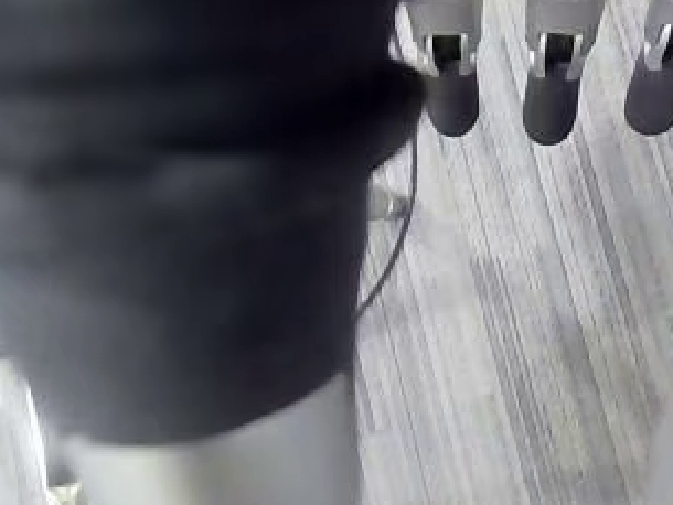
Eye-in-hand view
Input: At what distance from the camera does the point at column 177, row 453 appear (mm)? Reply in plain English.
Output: Relative to the camera, the point at column 177, row 453 sits at a depth of 71 mm.
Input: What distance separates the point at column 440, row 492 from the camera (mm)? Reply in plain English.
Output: The point at column 440, row 492 appears at a camera distance of 701 mm.
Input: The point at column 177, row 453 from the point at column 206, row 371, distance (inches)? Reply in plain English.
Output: distance from the point at column 177, row 453 to the point at column 206, row 371 is roughly 0.4 in
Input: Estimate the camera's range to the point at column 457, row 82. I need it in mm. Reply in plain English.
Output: The point at column 457, row 82 sits 146 mm from the camera.
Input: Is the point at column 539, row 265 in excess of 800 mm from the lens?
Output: no
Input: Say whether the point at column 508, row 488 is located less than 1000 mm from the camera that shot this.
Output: yes
